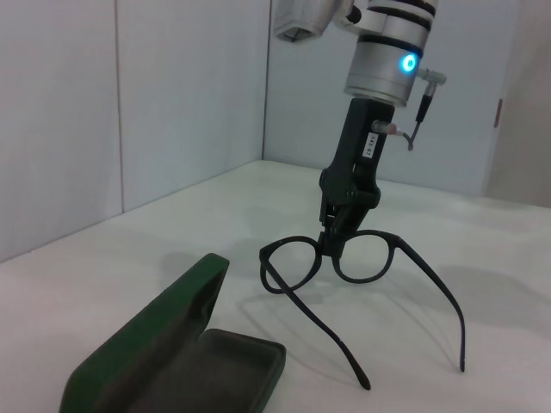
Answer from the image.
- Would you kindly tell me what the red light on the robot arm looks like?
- It's actually blue, a glowing ring
- Okay, the table seen at (207, 228) versus the case seen at (164, 344): which one's closer to the camera?
- The case.
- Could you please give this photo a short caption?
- Robot arm gripping an item of eyewear
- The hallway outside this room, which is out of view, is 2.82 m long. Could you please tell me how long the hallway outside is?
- 2.82 m
- Depth reading at the spot at (305, 209) in mm?
- Approx. 723 millimetres.
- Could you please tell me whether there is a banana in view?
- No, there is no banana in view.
